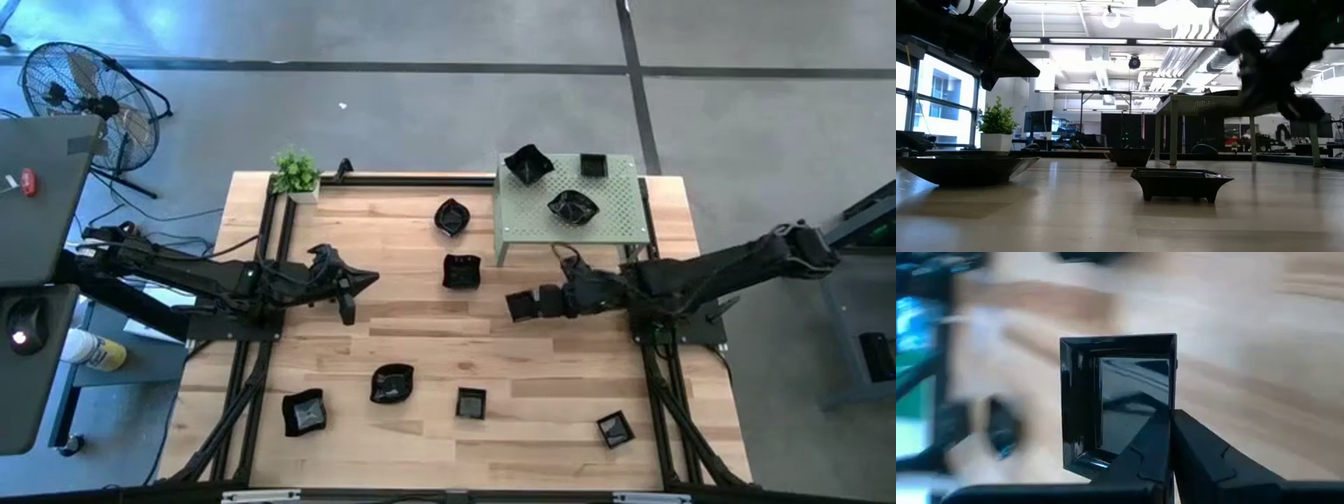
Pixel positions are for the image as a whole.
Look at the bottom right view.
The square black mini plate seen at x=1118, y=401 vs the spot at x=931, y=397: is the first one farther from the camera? no
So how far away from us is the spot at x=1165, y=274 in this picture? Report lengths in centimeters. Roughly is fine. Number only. 22
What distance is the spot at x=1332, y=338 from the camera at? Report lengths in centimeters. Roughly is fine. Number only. 14
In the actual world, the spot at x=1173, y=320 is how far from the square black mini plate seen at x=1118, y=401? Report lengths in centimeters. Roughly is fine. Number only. 10
